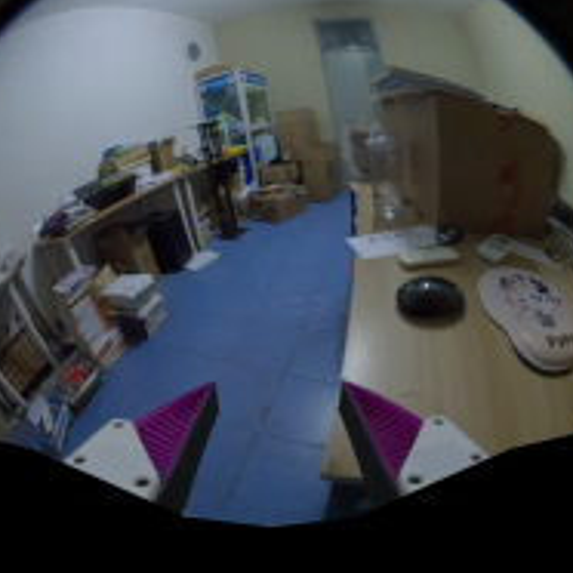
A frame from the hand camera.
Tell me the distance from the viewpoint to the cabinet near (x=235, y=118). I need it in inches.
116.0 inches
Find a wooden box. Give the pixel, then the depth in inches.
(x=482, y=155), 15.9 inches
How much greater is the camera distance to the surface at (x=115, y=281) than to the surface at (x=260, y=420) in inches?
18.5 inches
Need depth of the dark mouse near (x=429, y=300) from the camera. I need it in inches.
12.3 inches
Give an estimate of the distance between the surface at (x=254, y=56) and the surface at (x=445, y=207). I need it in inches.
168.0 inches
